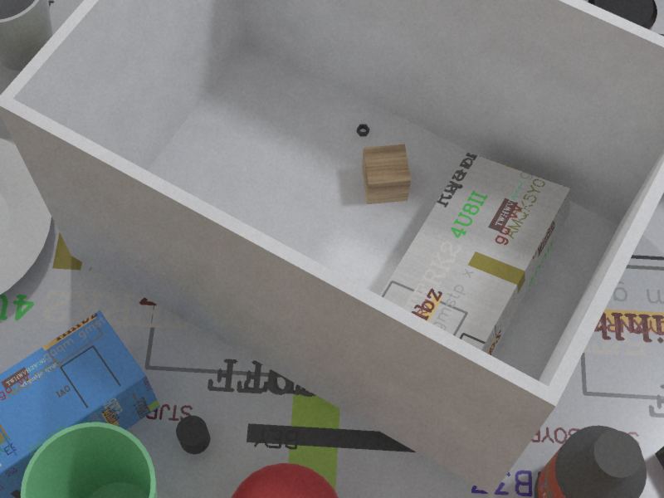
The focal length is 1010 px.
**How far off is the block seen at (386, 173) from the box seen at (480, 251)?
1: 23 cm
2: 15 cm
3: 10 cm
4: 34 cm**
3

**is the camera less than 94 cm away from pixel (188, 207)
1: Yes
2: No**
1

**Is the separation between the box seen at (480, 251) and the camera under 100 cm?
1: No
2: Yes**
2

**distance from camera to pixel (643, 329)?
1: 80 cm
2: 149 cm**
1

**Is the gap between the camera and the block seen at (386, 173) smaller than 44 cm?
1: Yes
2: No**
2

**Estimate the true distance between the bottle seen at (594, 466) and pixel (31, 244).
1: 100 cm
2: 217 cm
3: 46 cm
4: 21 cm**
3

**camera to the bottle seen at (594, 466) distance pls
1: 64 cm
2: 117 cm
3: 216 cm**
1

